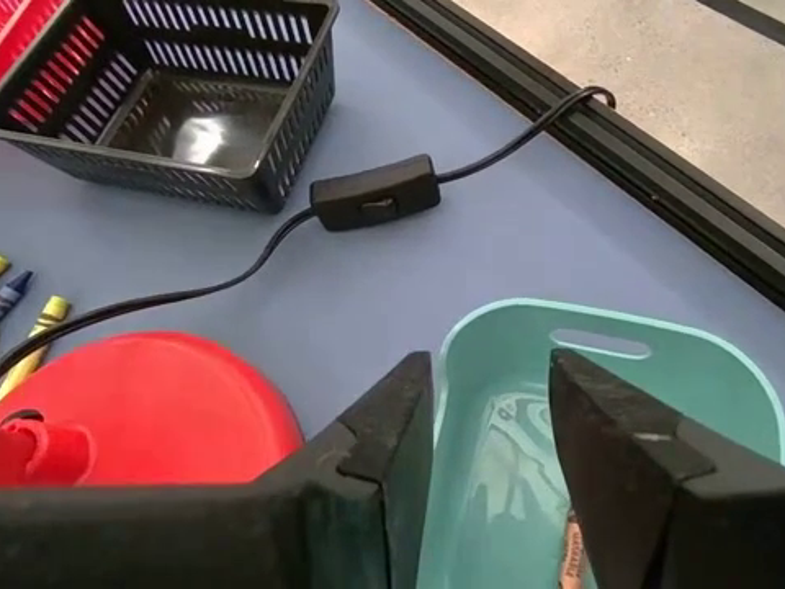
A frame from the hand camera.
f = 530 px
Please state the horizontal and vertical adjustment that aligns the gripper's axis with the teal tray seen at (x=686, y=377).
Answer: right by 7.4cm, then down by 3.5cm
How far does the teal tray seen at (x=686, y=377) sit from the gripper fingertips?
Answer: 10.5cm
